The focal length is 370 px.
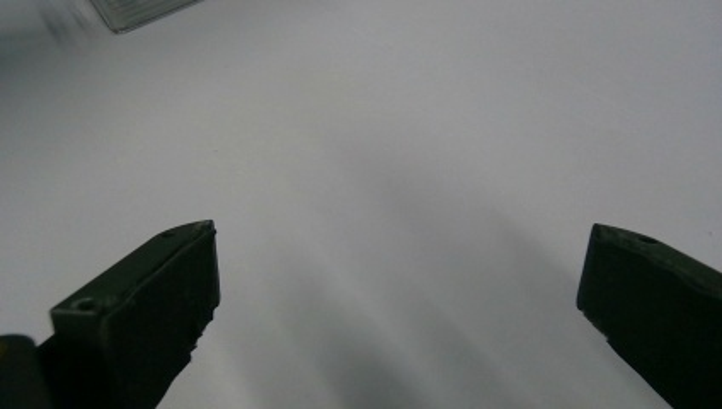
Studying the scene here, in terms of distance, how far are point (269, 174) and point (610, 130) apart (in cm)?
16.8

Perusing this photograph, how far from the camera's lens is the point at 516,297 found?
13.8 centimetres

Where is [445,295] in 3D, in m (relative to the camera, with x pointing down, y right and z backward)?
(0.034, 0.033, -0.141)

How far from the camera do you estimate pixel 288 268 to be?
153 mm

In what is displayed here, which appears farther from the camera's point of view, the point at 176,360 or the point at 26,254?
the point at 26,254

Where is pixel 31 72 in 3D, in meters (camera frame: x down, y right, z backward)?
(-0.091, -0.224, -0.250)

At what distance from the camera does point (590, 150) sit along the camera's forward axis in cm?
17.3

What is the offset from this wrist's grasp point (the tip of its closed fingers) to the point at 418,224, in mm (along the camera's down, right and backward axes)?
(0, 16, -47)

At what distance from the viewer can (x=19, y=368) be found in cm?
4.8

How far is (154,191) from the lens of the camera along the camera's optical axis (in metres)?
0.182

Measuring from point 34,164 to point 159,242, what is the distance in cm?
18.6

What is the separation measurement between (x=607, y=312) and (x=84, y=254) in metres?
0.198

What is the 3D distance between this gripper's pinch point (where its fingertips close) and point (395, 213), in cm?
5.1

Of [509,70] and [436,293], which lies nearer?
[436,293]

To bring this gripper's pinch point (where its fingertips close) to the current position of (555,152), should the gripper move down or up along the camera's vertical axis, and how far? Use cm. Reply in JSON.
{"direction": "up", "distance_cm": 3.3}

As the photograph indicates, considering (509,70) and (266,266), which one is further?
(509,70)

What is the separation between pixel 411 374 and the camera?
0.127m

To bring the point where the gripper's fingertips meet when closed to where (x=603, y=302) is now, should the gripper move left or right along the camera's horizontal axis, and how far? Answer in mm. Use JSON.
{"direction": "right", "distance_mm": 46}

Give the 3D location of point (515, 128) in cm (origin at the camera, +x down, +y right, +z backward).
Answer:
(-3.9, 7.8, -18.5)

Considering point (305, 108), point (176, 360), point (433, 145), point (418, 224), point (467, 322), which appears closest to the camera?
point (176, 360)

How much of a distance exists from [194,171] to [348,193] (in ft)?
0.265

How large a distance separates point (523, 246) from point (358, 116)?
10.5cm

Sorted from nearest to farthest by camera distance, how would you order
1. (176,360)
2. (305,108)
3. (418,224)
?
(176,360) < (418,224) < (305,108)

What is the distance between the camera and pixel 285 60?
9.14 inches

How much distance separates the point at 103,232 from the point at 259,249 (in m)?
0.078

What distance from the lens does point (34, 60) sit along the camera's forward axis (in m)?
0.258

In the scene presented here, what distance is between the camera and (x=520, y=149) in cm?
17.7
